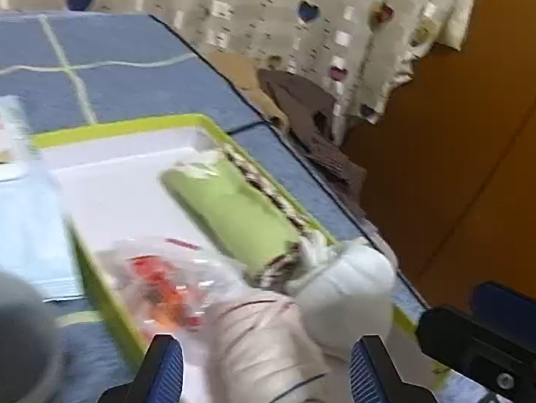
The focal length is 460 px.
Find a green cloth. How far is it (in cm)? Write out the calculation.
Location: (230, 210)
Edge pixels: (204, 230), (253, 187)
Size in pixels = sqrt((253 - 204)**2 + (230 - 187)**2) = 65 px
Real size ~ 4.5 cm
Depth = focal length * real size / size in pixels = 460 * 4.5 / 65 = 31.8 cm
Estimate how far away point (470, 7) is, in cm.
85.0
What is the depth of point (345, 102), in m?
1.032
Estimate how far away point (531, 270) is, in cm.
86.9
